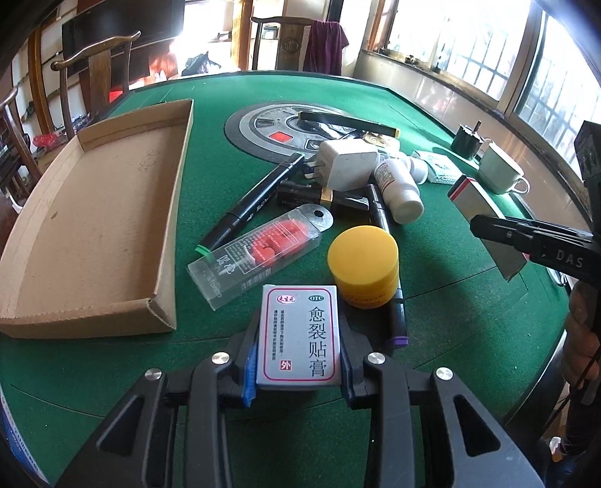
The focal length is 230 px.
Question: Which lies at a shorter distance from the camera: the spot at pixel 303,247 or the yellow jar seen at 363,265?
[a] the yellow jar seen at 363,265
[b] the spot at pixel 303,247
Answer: a

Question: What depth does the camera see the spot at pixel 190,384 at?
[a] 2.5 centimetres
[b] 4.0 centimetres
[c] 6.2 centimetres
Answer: c

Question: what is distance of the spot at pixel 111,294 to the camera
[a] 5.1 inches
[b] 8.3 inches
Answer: a

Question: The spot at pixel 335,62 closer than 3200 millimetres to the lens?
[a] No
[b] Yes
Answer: b

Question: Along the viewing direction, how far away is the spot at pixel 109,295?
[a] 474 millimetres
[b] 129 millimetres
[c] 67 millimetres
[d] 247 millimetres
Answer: b

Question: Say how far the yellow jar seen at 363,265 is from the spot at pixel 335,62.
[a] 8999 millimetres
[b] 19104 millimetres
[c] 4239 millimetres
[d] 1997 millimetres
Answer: d

